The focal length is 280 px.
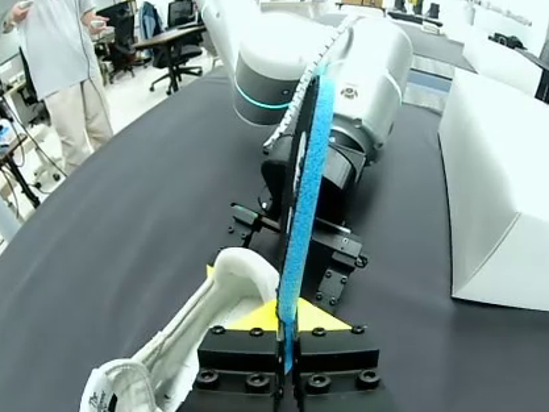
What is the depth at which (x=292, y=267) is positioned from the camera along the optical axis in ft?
0.305

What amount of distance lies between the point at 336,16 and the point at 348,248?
215.0 cm

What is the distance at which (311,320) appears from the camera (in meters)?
0.092

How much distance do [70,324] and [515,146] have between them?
544 millimetres

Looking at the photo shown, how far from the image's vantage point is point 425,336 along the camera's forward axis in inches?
8.84

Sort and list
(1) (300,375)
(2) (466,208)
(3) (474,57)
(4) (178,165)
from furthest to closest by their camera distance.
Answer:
(3) (474,57)
(4) (178,165)
(2) (466,208)
(1) (300,375)

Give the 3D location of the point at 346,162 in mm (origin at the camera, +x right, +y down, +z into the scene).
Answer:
(51, -31, 189)

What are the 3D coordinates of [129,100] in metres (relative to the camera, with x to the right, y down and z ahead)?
(-1.683, -1.192, 2.711)

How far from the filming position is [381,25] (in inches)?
10.55

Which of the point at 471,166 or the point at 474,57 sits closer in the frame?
the point at 471,166

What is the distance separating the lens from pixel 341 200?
0.205 m

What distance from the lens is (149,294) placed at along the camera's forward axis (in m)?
0.279

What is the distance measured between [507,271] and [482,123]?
0.566 ft

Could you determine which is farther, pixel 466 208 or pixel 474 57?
pixel 474 57

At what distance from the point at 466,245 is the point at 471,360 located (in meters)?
0.126

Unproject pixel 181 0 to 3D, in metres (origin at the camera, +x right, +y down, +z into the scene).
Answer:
(-1.605, -3.363, 3.456)

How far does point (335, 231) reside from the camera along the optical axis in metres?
0.229

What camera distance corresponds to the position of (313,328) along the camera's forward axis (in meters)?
0.086

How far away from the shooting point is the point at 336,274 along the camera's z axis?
0.223 m

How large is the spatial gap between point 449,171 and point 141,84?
369.0 centimetres

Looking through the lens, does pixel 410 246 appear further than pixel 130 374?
Yes

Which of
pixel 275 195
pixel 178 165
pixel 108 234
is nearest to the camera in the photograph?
pixel 275 195

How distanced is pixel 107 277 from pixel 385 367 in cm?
32.7
